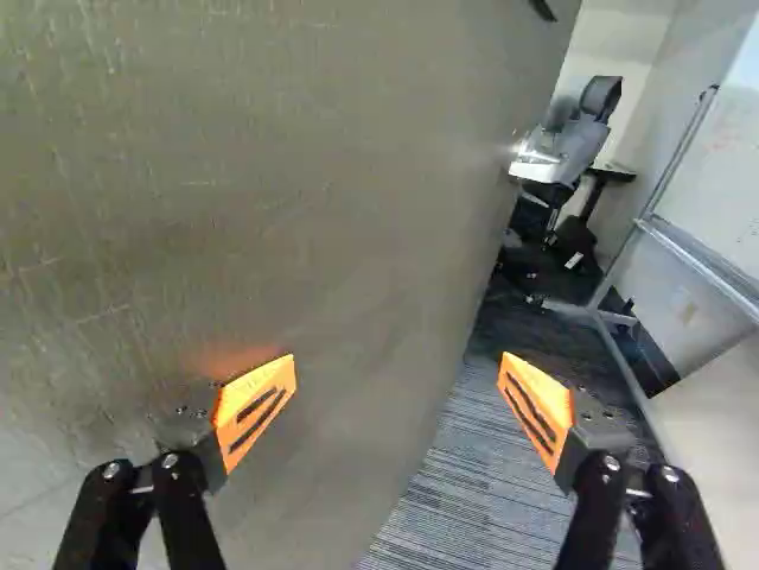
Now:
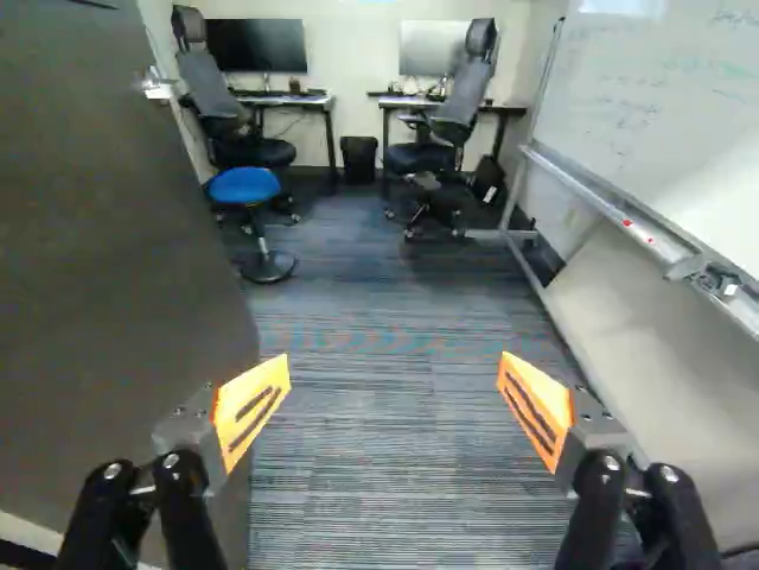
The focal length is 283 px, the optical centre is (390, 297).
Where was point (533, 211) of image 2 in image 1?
[630, 291]
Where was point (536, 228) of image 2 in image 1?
[634, 313]
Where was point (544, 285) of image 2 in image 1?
[648, 395]
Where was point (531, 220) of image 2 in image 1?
[627, 301]
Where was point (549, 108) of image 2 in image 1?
[684, 185]
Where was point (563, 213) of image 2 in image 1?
[678, 305]
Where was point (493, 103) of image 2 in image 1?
[595, 165]
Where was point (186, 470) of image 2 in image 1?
on the gripper
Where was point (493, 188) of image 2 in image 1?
[579, 254]
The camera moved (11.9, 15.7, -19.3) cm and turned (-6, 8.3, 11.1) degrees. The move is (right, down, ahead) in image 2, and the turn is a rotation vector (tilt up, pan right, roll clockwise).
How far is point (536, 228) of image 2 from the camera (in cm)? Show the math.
In image 1: (634, 313)
Lens distortion: small
Without the rotation = (634, 313) rotated by (6, -8.3, -11.1) degrees = (568, 244)
Parallax in x = 568 - 536 = 32 px
Pixels from centre = 568 - 390 = 178 px
Depth = (focal length * move right - pixels from centre * move ahead) / parallax = (283 * 11.9 - 178 * (-19.3)) / 32 = (3367.7 - (-3435.4)) / 32 = 6803.1 / 32 = 212.6 cm
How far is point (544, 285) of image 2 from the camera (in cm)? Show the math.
In image 1: (648, 395)
Lens distortion: small
Without the rotation = (648, 395) rotated by (6, -8.3, -11.1) degrees = (586, 314)
Parallax in x = 586 - 544 = 42 px
Pixels from centre = 586 - 390 = 196 px
Depth = (focal length * move right - pixels from centre * move ahead) / parallax = (283 * 11.9 - 196 * (-19.3)) / 42 = (3367.7 - (-3782.8)) / 42 = 7150.5 / 42 = 170.2 cm
